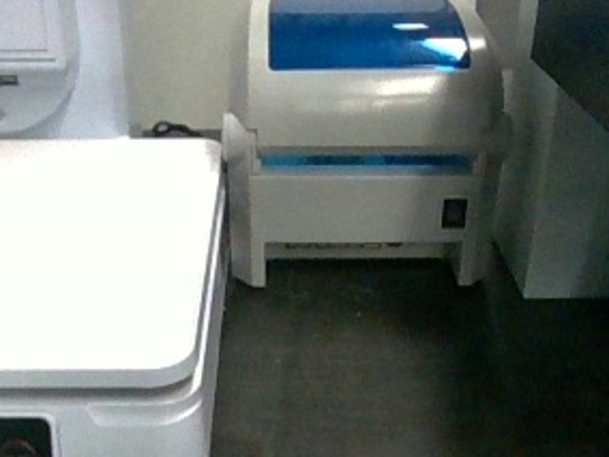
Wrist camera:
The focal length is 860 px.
Prompt: Does the spot at pixel <121, 76> lie farther from the camera than the spot at pixel <397, 112>?
Response: yes

Prompt: Is the spot at pixel <161, 432> farther from the camera than the spot at pixel <209, 290>, or is it the other way around?
Response: the spot at pixel <209, 290>

Prompt: How much extra depth does the spot at pixel <348, 119> have over the spot at pixel <584, 41>? In centimetres, please. A rough figure will do.
Response: 11 centimeters

Prompt: Quick check: how far is the spot at pixel <209, 290> from the spot at pixel <397, 112>? In centimetres, please. A rough figure will do.
Response: 18 centimeters

Prompt: What's the z-distance of the spot at pixel <584, 33> from the camera? In centimetres, please. A rough figure will do.
Response: 43 centimeters

Prompt: Find the real distance, not the image one, between the spot at pixel <348, 119> and the spot at pixel <584, 41>. In centimetres, please. A rough figure will do.
Response: 16 centimeters

